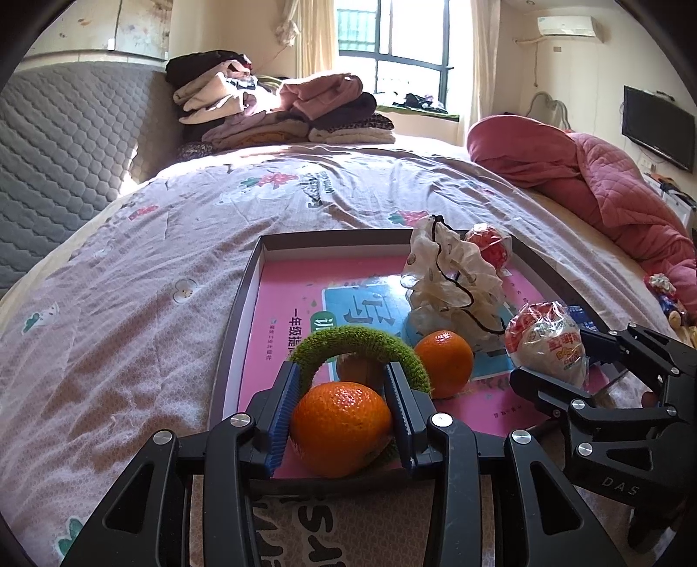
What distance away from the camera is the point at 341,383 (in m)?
0.09

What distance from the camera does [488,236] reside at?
9.05 inches

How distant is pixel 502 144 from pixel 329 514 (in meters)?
0.92

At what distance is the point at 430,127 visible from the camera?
90.46 inches

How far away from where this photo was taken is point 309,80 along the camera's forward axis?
0.85 m

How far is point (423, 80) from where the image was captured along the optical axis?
95.77 inches

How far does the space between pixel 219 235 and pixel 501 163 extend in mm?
793

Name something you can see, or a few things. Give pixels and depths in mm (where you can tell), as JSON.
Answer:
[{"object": "shallow pink-lined cardboard tray", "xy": [244, 314], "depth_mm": 188}, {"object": "green knitted ring", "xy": [362, 338]}, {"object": "round orange mandarin", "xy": [341, 428], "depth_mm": 79}]

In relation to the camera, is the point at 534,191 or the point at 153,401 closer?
the point at 153,401

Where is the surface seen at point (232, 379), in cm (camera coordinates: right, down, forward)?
(-6.6, 4.7, 14.4)

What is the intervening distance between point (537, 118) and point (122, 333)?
3.81 meters

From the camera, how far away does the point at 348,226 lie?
34.2 cm

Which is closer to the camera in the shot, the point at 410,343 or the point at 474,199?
the point at 410,343

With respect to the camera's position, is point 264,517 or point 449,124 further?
point 449,124

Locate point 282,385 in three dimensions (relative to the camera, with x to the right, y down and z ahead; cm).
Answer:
(-2.4, 3.3, 9.7)

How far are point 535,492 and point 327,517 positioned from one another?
9.5 centimetres

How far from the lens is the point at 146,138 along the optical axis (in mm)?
670

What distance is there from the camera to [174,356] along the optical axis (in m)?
0.17
